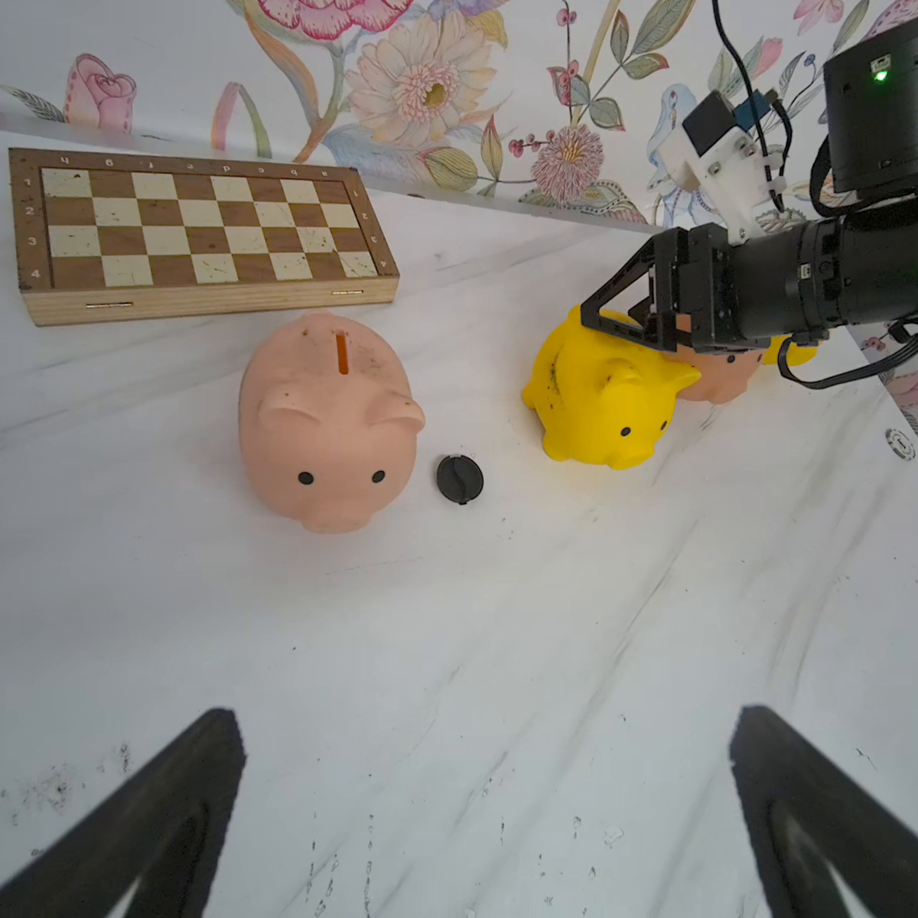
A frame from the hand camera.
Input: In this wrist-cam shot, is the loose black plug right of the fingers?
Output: No.
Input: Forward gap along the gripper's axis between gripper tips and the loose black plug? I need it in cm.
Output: Around 26.2 cm.
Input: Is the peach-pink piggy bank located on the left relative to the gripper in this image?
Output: Yes.
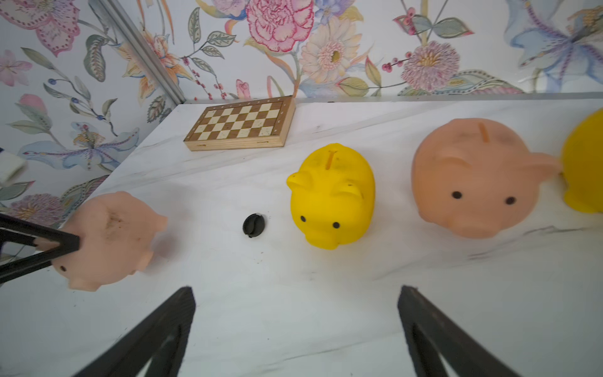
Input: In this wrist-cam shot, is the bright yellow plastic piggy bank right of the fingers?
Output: Yes.
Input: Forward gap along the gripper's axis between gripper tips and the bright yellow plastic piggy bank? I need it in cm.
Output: Around 12.0 cm.
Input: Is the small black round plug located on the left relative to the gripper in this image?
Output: Yes.
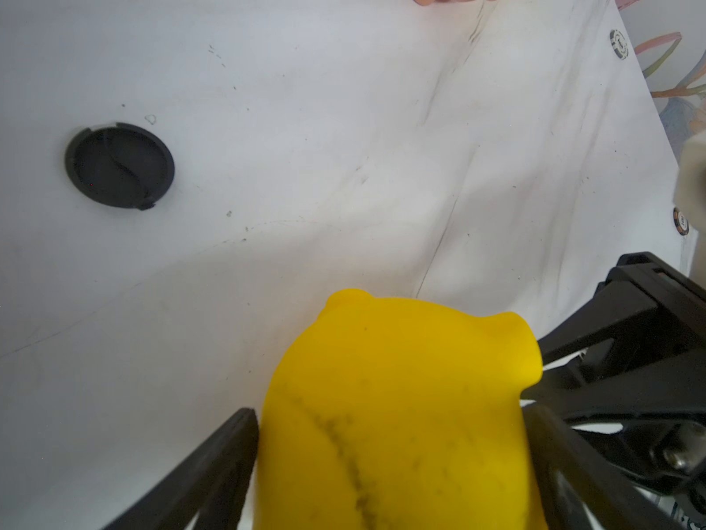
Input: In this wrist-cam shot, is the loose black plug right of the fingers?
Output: No.
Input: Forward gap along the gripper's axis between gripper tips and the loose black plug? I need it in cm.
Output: Around 6.9 cm.
